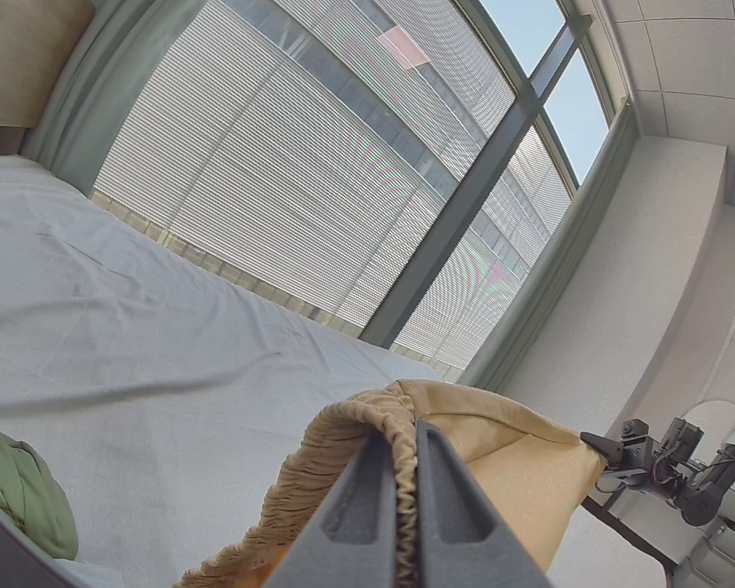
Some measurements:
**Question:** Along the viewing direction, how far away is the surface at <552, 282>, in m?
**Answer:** 1.84 metres

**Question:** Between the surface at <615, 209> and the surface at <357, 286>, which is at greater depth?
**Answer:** the surface at <615, 209>

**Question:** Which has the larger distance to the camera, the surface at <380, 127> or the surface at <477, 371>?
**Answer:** the surface at <477, 371>

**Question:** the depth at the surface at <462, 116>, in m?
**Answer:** 1.36 metres

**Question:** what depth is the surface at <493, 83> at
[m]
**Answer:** 1.35 metres

